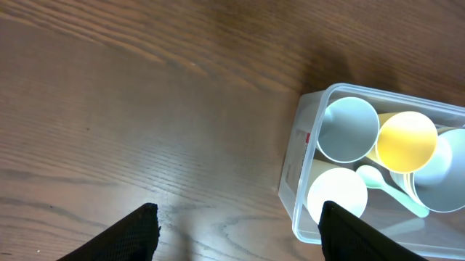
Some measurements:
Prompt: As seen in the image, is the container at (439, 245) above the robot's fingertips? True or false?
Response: False.

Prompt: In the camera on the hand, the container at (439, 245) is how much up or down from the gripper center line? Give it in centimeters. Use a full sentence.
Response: The up/down offset of the container at (439, 245) from the tool axis, in the gripper's frame, is 22.5 cm down.

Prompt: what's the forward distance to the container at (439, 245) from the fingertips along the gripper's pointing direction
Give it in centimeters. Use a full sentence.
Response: The along-axis distance from the fingertips to the container at (439, 245) works out to 16.0 cm.

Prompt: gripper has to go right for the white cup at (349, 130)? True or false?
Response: true

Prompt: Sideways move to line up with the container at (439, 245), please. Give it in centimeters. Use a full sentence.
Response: Relative to the jaws, the side-to-side position of the container at (439, 245) is 29.7 cm to the right.

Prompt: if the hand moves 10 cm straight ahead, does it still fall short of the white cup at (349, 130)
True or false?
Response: true

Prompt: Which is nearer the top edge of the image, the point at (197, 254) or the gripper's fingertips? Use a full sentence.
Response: The gripper's fingertips are closer to the top edge than the point at (197, 254).

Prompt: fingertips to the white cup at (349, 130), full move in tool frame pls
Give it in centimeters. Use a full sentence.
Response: Using the gripper's own axes, the move from the fingertips to the white cup at (349, 130) is 15.3 cm to the right, 6.5 cm down and 20.9 cm forward.

